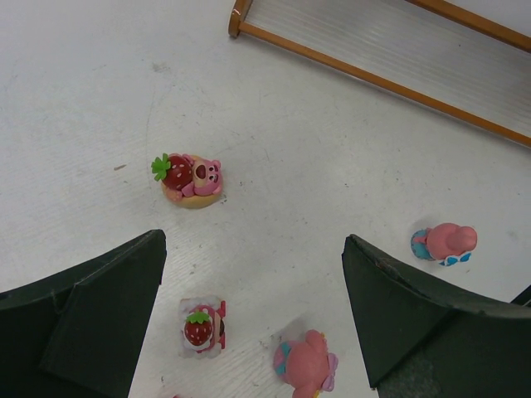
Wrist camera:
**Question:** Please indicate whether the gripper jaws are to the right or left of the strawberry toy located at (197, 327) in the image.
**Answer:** Right

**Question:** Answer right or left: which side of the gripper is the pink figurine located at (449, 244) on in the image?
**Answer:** Right

